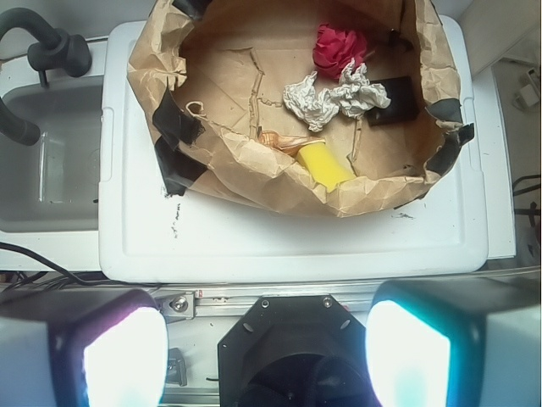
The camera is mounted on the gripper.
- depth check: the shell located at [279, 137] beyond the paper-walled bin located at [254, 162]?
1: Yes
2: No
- 1
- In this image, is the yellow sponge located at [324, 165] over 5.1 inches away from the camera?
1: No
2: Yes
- 2
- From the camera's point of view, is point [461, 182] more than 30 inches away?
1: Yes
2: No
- 2
